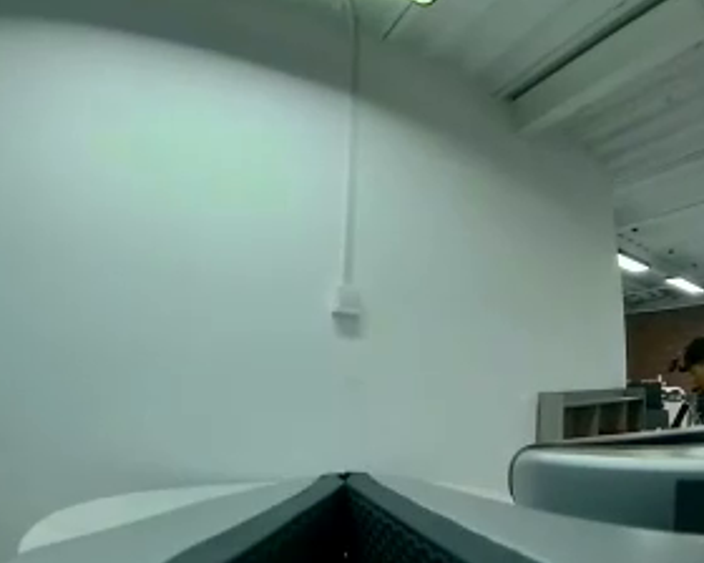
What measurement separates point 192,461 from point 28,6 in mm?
1632

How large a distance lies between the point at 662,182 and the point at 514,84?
1678 mm

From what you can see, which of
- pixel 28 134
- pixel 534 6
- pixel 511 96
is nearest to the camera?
pixel 28 134

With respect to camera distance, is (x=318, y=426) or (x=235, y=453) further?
(x=318, y=426)

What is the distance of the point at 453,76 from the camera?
1.722m

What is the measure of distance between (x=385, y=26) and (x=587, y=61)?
93.3 cm

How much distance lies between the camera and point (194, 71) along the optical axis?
3.754 feet

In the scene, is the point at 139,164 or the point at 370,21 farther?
the point at 370,21

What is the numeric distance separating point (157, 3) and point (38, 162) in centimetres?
74.4

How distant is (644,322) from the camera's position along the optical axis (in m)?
4.716

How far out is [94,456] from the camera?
82.3 cm

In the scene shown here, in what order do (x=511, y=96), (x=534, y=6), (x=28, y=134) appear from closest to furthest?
1. (x=28, y=134)
2. (x=534, y=6)
3. (x=511, y=96)

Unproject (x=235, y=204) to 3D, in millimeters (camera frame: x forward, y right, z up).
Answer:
(1129, -360, 240)

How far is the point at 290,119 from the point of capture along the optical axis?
1.272m

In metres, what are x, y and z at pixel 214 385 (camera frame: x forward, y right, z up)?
(1.006, -0.385, -0.295)

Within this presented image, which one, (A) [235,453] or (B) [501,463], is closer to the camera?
(A) [235,453]

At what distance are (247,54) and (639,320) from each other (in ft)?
19.440

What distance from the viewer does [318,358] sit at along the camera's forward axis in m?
1.157

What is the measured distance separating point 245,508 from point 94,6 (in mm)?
1651

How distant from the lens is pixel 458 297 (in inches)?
57.29

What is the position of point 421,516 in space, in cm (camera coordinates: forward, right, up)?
(8.2, 1.7, -5.7)

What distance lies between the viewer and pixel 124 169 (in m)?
0.995

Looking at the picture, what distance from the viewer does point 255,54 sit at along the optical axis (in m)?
1.257
